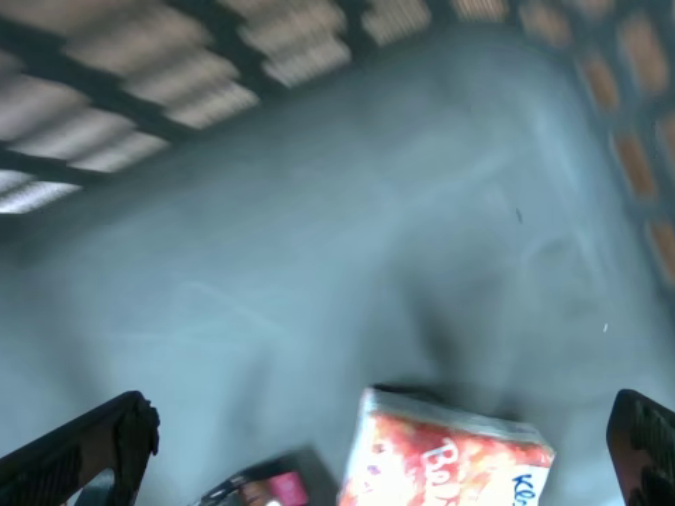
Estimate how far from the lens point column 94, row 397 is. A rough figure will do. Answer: 20 cm
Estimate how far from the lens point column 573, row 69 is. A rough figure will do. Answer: 16 cm
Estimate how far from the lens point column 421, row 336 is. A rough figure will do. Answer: 19 cm
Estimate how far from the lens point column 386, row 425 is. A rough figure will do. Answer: 17 cm
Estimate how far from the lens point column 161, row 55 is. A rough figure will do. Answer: 12 cm
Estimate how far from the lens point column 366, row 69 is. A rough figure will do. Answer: 18 cm
